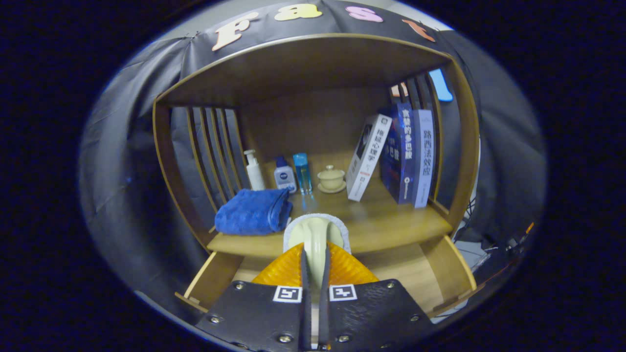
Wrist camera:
### Based on this photo, what's the distance between the surface at column 289, row 126 and the surface at column 302, row 99, in inches?
4.6 in.

### If you measured from the camera, would the surface at column 289, row 126 or the surface at column 234, row 264 be closer?
The surface at column 234, row 264.

### What's the length of the vector from the surface at column 263, row 157 to the surface at column 356, row 272, in inches?
21.5 in.

### If you measured straight from the surface at column 379, row 95 to the surface at column 337, row 107 with a ruler, what would you get, in inches?
6.5 in.

